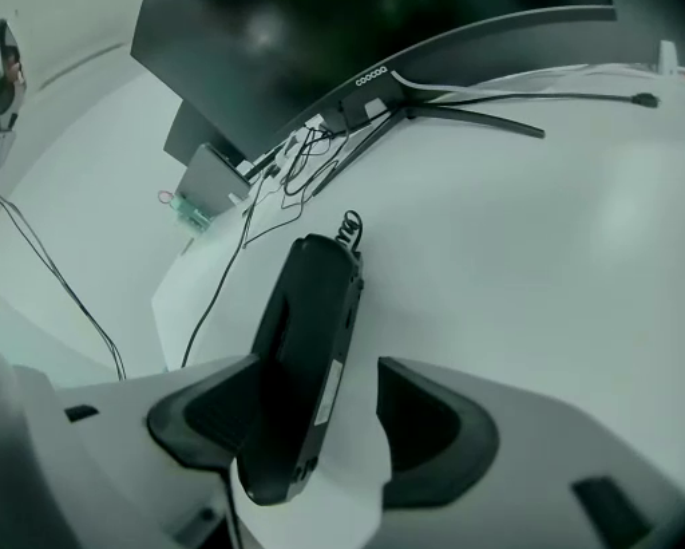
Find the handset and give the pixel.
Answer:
[309,351]

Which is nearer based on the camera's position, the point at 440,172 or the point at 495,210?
the point at 495,210

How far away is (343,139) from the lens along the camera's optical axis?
385 millimetres

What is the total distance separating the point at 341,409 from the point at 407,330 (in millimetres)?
79

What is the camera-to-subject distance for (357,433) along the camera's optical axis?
12.9 centimetres

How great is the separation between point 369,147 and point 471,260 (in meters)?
0.270

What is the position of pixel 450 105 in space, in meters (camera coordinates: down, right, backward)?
(-0.268, 0.184, -0.252)

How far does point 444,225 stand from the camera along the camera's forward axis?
0.173m

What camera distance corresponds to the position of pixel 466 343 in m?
0.125

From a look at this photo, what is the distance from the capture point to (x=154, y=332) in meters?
1.245

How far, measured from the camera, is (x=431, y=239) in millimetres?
175

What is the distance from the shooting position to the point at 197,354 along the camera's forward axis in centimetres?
30.1

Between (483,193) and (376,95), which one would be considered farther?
(376,95)

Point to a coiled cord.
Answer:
(349,224)

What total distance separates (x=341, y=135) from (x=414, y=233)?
33.9 centimetres

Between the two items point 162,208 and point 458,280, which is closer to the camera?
point 458,280

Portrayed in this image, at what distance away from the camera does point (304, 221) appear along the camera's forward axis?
12.33 inches

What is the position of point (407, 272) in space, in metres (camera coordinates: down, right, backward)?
(-0.001, 0.056, -0.174)

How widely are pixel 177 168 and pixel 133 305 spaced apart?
1139 mm
